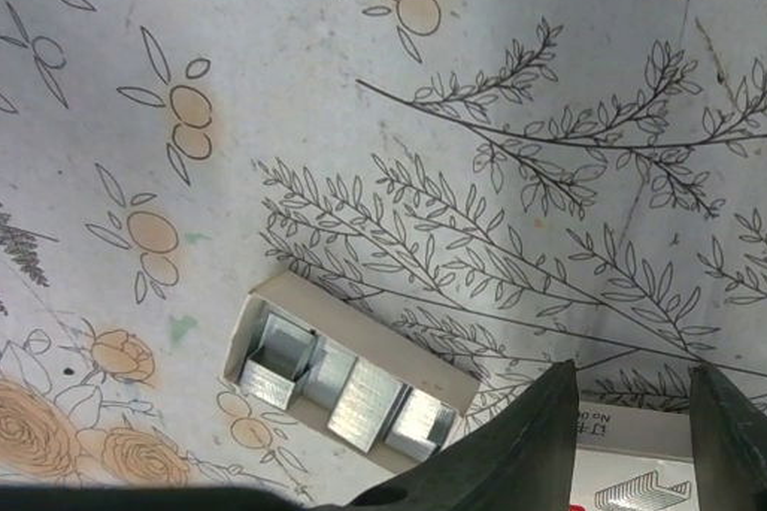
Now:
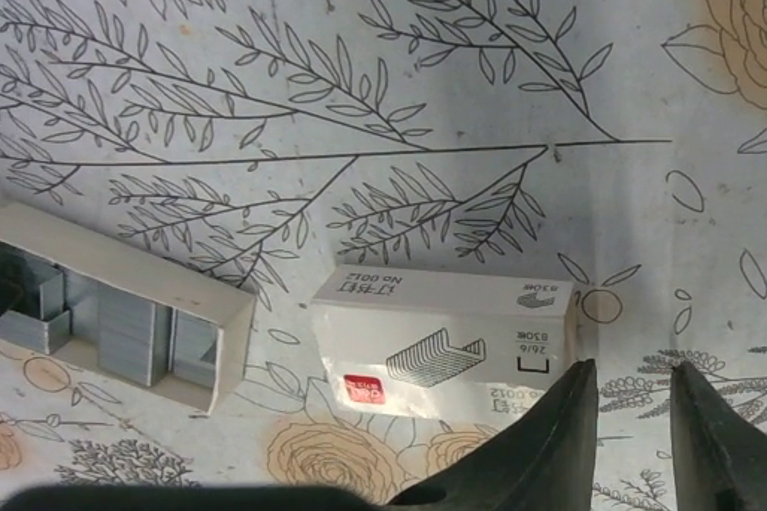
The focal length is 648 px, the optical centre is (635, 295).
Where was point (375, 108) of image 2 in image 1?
[673, 320]
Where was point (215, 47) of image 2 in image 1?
[558, 241]
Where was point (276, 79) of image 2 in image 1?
[598, 277]
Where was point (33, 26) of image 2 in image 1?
[407, 186]
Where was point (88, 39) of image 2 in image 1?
[449, 207]
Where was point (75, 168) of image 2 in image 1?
[378, 291]
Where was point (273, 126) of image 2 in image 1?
[575, 308]
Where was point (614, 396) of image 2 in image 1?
out of view
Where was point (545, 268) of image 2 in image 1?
hidden
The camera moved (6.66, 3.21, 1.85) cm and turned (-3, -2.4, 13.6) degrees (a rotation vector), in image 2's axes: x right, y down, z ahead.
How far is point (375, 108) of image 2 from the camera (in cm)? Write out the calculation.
In image 1: (673, 320)
Lens distortion: small
With the camera's turn undone = (673, 320) rotated by (3, 2.4, -13.6) degrees = (701, 274)
Disparity in x = 701 - 375 = 326 px
Pixels from centre = 701 - 635 = 66 px
Depth = (focal length · move right - pixels from centre · move ahead) / disparity = (648 · 6.66 - 66 · 1.85) / 326 = (4315.68 - 122.1) / 326 = 4193.58 / 326 = 12.9 cm
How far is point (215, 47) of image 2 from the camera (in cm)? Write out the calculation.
In image 1: (558, 241)
Lens distortion: small
With the camera's turn undone = (558, 241) rotated by (3, 2.4, -13.6) degrees = (570, 224)
Disparity in x = 570 - 215 = 355 px
Pixels from centre = 570 - 635 = -65 px
Depth = (focal length · move right - pixels from centre · move ahead) / disparity = (648 · 6.66 - (-65) · 1.85) / 355 = (4315.68 - (-120.25)) / 355 = 4435.93 / 355 = 12.5 cm
